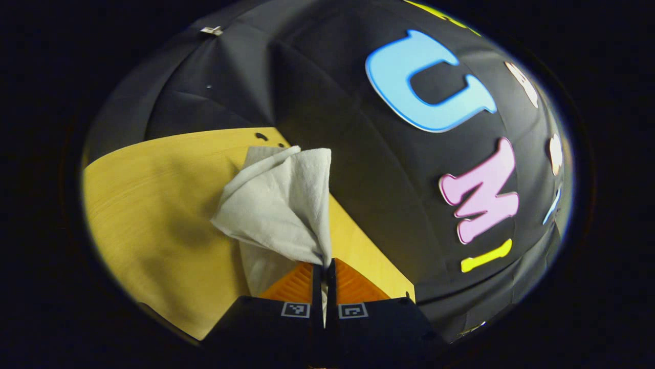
What's the distance to the point at (349, 286) from the camera position?
(a) 81 mm (b) 53 mm
a
Tell me the distance from the viewpoint to the point at (448, 222).
(a) 413 mm (b) 223 mm (c) 764 mm (d) 1416 mm
a
is the point at (290, 254) nearer to camera compared to the point at (260, 105)
(a) Yes (b) No
a
distance camera the point at (307, 121)
(a) 111 mm (b) 468 mm (c) 228 mm (d) 54 mm
b
Along the viewing direction, how far away is the point at (312, 78)?
(a) 369 mm (b) 632 mm
a
